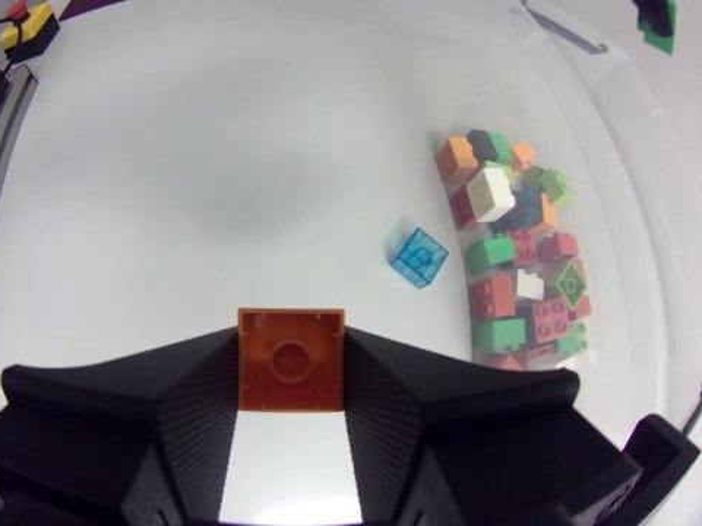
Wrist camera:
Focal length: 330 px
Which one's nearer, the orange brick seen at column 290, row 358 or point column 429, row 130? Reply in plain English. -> The orange brick seen at column 290, row 358, I think.
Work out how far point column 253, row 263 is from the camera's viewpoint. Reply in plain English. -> 23.6 centimetres.
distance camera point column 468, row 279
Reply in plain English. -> Roughly 26.9 centimetres from the viewpoint.
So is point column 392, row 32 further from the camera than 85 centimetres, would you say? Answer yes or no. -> No
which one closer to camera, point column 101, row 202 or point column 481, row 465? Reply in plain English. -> Point column 481, row 465 is nearer.
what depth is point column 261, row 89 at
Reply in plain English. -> The camera is 28.1 centimetres from point column 261, row 89.
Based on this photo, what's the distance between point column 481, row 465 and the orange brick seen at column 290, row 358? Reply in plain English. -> The distance is about 6.8 centimetres.
